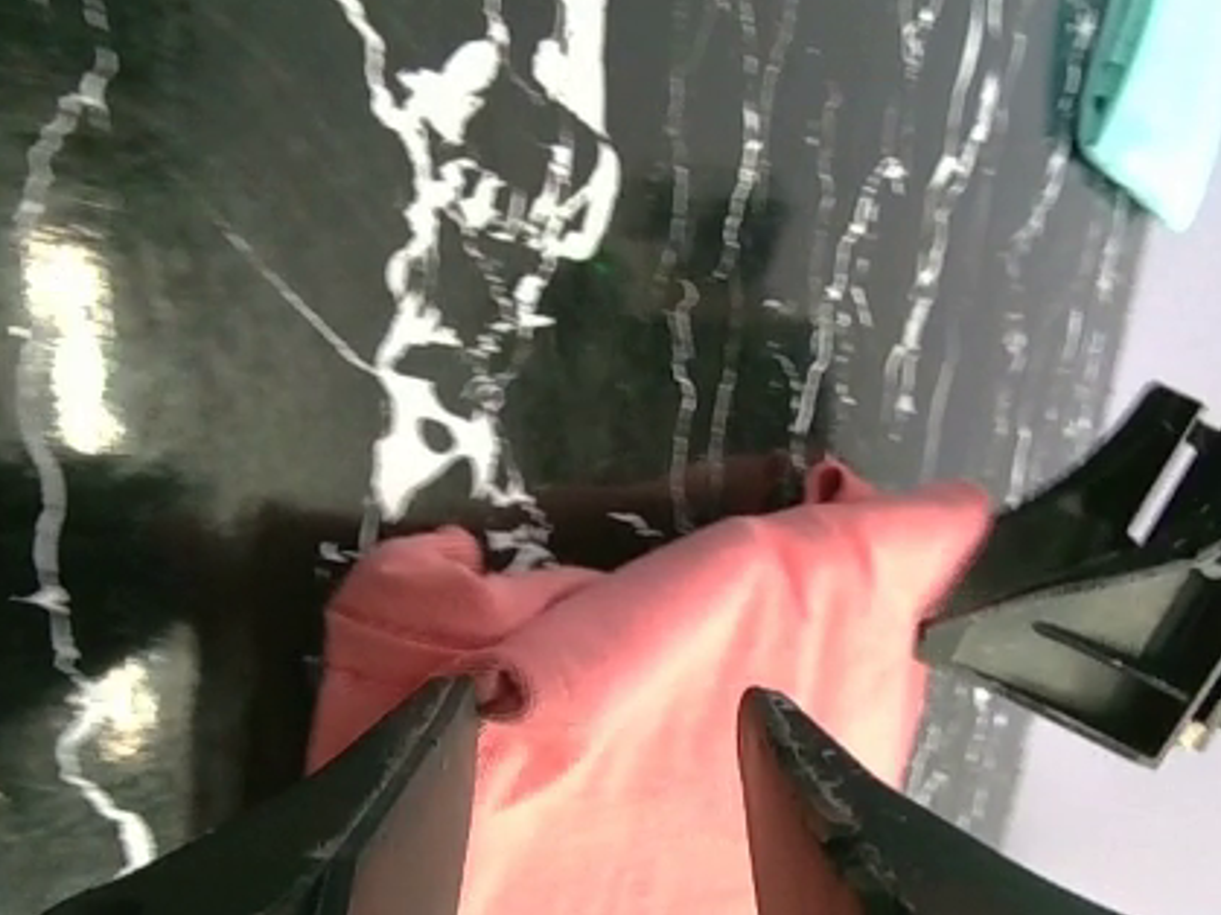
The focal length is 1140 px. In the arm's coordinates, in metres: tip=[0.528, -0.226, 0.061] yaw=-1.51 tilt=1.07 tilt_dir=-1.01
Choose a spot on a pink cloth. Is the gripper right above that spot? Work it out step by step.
Pink cloth: pixel (616, 814)
Going straight down, the gripper lands at: (545, 684)
Offset right in the image ≈ 0.029 m
Offset up in the image ≈ -0.043 m
Image right, in the arm's axes = (cos(yaw), sin(yaw)) = (cos(-1.51), sin(-1.51)) = (0.061, -0.998)
Image up, in the arm's axes = (-sin(yaw), cos(yaw)) = (0.998, 0.061)
Move = offset right * image right + offset up * image up = 0.029 * (0.061, -0.998) + (-0.043) * (0.998, 0.061) = (-0.041, -0.032) m
Target = tip + move = (0.528, -0.226) + (-0.041, -0.032) = (0.487, -0.258) m
Length of the move = sqrt((-0.041)^2 + (-0.032)^2) = 0.052 m
Lined up (within 0.02 m)? 0.052 >= 0.02, so no
